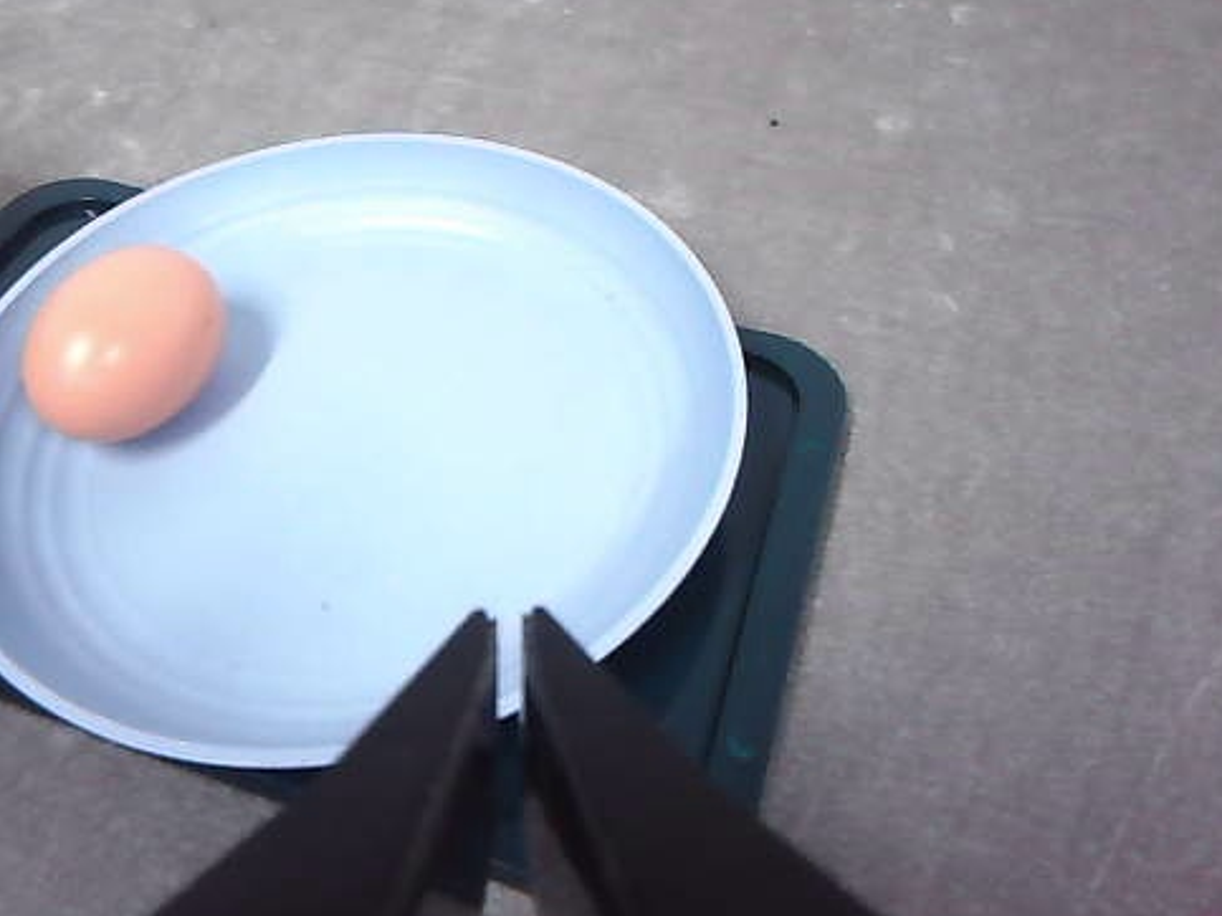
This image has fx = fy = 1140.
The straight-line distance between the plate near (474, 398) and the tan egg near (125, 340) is 9.0 cm.
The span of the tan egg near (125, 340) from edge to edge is 5.6 cm.
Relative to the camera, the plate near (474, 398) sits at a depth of 30.5 cm.
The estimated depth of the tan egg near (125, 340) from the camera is 28.0 cm.
